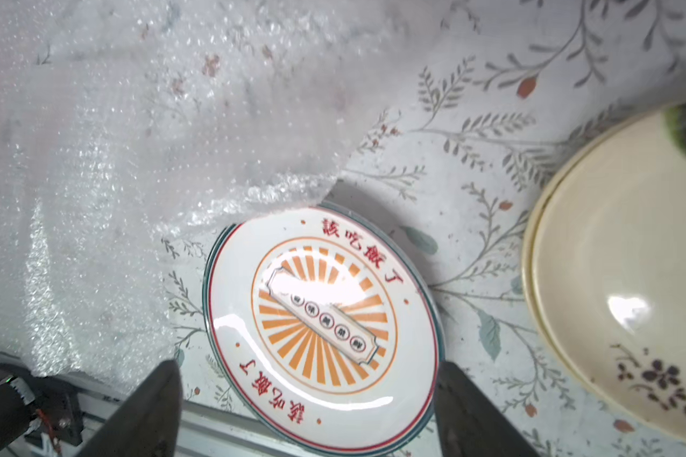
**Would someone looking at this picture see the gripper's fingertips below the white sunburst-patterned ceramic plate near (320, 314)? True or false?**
true

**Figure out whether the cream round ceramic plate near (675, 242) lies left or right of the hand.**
right

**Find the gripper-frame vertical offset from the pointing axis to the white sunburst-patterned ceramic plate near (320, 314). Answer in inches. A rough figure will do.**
down: 5

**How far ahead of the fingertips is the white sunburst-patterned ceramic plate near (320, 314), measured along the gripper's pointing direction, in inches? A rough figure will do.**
5

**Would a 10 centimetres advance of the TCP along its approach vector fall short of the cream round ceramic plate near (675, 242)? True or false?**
false

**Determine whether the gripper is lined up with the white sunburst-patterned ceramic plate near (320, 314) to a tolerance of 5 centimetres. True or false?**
false

